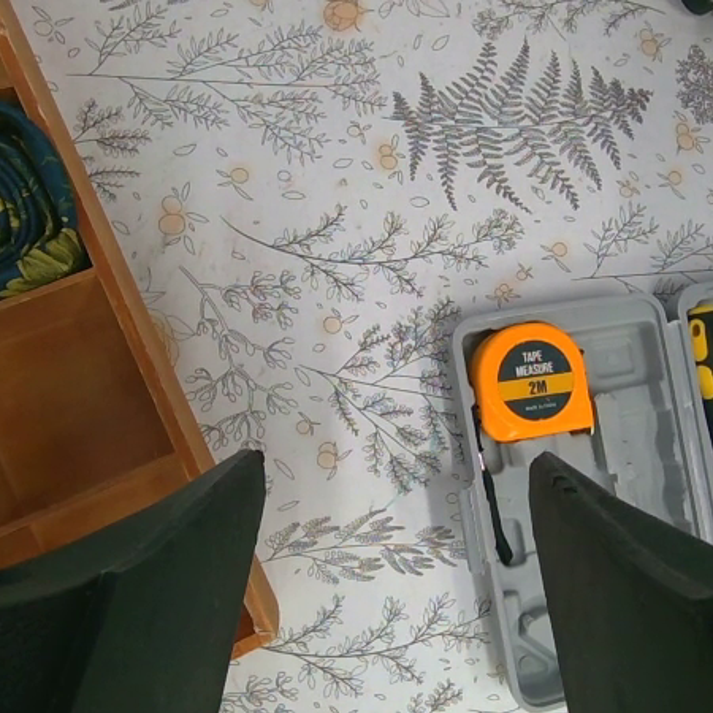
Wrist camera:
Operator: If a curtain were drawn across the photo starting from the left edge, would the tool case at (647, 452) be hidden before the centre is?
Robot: No
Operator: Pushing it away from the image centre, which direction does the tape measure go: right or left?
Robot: Right
